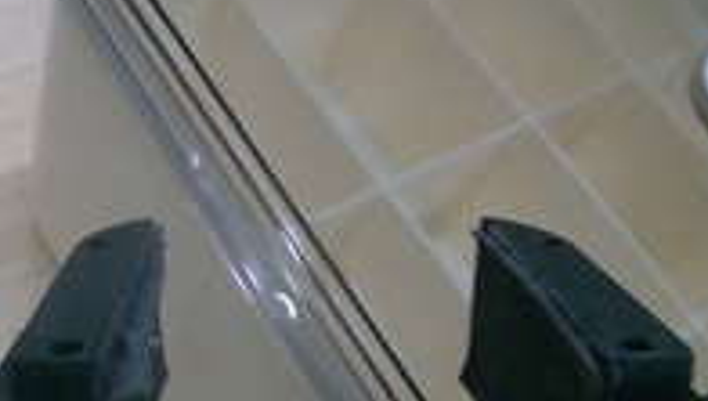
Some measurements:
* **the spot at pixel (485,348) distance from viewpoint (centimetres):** 9.8
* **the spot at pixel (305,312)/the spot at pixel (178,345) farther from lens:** spot at pixel (178,345)
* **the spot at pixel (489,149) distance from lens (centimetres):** 20.4
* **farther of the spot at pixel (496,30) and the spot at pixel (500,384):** spot at pixel (496,30)
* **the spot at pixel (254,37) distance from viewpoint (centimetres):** 18.7
